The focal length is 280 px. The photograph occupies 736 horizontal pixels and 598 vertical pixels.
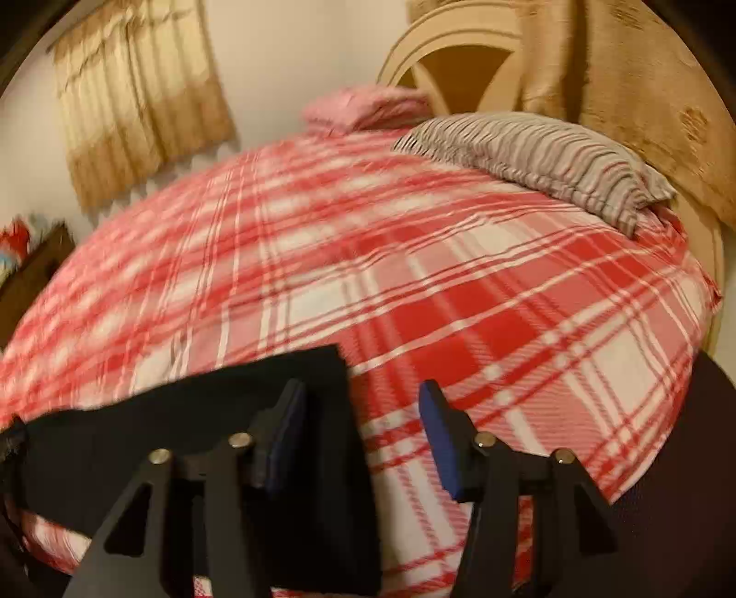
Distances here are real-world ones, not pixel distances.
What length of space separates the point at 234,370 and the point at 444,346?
0.420ft

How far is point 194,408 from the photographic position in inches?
6.15

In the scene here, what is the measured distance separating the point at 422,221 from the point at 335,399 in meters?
0.231

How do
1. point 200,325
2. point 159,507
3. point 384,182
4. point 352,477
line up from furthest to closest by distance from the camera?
point 384,182
point 200,325
point 352,477
point 159,507

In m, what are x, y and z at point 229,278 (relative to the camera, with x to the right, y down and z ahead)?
(-0.153, -0.043, 0.306)

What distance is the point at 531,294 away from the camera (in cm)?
15.8

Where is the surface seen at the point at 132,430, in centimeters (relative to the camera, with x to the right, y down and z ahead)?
(-17.0, 8.7, 14.6)

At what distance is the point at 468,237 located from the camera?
0.234m

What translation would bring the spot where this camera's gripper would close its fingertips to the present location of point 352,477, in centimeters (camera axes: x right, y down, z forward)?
(-0.4, 3.3, -2.3)

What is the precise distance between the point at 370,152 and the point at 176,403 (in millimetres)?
691

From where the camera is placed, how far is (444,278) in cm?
19.4

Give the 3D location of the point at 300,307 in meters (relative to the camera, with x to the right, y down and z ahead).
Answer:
(-0.046, -0.006, 0.217)

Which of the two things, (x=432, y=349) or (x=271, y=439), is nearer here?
(x=271, y=439)

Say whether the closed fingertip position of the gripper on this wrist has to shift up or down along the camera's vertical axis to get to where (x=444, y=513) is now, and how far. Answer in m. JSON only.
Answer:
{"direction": "down", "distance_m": 0.042}

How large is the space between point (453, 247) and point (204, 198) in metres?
0.691

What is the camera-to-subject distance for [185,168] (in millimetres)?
1613

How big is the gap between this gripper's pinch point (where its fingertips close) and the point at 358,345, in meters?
0.041

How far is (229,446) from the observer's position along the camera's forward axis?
0.232ft

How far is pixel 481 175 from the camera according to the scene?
43.6cm

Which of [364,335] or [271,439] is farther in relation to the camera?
[364,335]

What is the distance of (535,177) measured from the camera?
1.091 feet

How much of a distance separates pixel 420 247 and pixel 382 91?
0.994 meters

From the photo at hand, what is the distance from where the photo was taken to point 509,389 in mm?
117

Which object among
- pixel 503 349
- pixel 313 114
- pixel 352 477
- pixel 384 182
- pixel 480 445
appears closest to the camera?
pixel 480 445

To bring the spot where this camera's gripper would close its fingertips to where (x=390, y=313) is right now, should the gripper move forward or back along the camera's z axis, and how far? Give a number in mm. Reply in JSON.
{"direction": "forward", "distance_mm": 51}

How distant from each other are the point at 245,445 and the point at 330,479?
0.051 m

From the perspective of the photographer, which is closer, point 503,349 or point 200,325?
point 503,349
